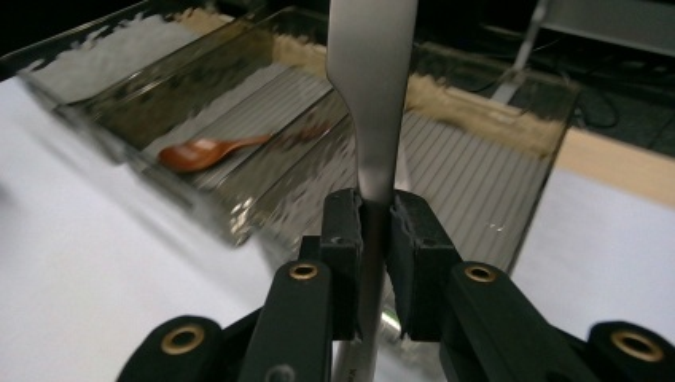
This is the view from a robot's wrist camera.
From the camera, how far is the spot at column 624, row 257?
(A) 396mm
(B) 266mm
(B)
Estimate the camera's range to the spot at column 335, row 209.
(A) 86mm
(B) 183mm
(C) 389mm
(A)
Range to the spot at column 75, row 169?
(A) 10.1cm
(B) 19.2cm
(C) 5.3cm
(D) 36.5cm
(D)
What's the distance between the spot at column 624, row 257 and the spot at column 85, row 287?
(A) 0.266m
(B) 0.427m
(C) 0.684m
(B)
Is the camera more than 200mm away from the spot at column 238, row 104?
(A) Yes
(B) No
(A)
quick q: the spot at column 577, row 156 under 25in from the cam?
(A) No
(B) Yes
(B)
